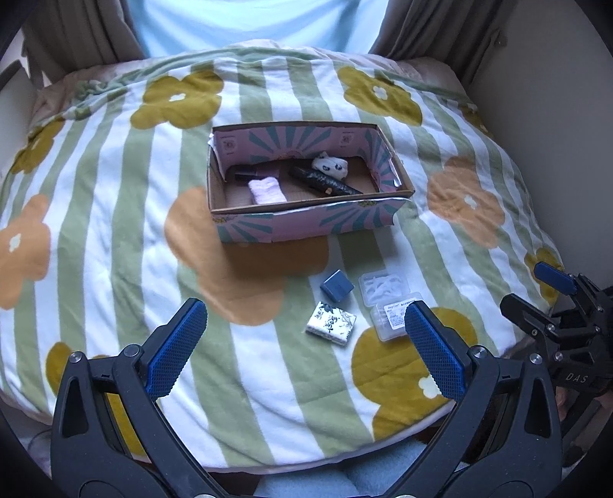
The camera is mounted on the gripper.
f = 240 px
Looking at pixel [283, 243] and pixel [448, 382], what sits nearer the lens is pixel [448, 382].
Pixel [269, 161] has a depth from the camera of 44.2 cm.
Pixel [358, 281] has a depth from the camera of 38.4 cm.
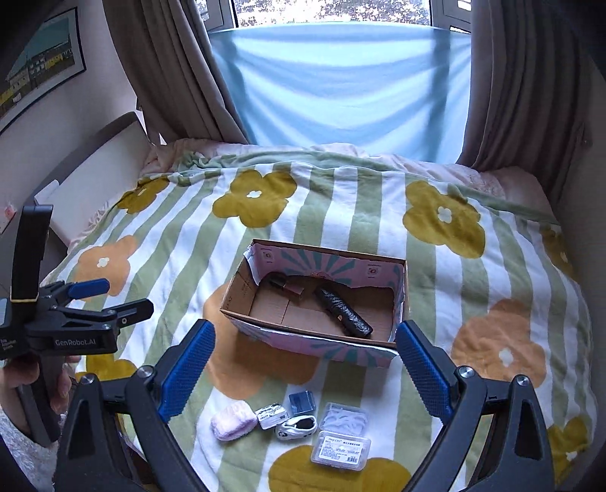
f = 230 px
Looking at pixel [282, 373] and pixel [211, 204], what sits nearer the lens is pixel [282, 373].
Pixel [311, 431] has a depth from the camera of 29.5 cm.
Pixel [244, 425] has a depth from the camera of 29.8 cm.
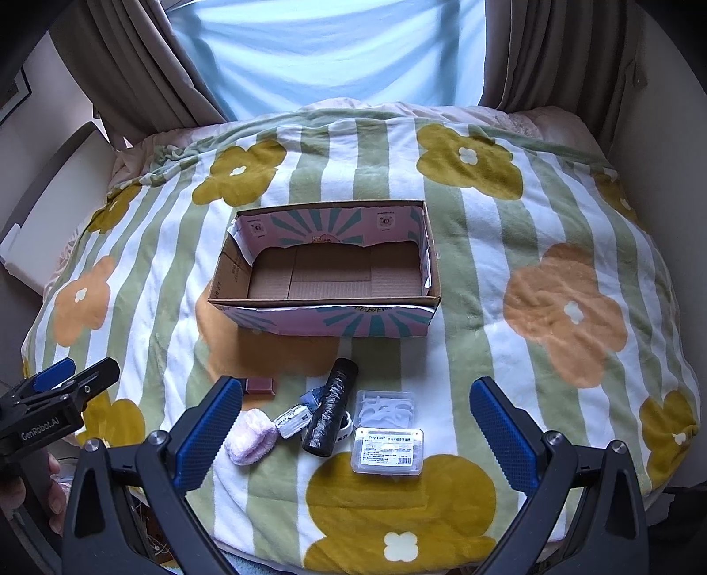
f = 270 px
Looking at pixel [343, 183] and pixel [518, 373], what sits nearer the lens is pixel [518, 373].
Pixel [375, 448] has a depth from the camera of 28.8 cm.
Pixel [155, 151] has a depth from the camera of 72.2 cm.
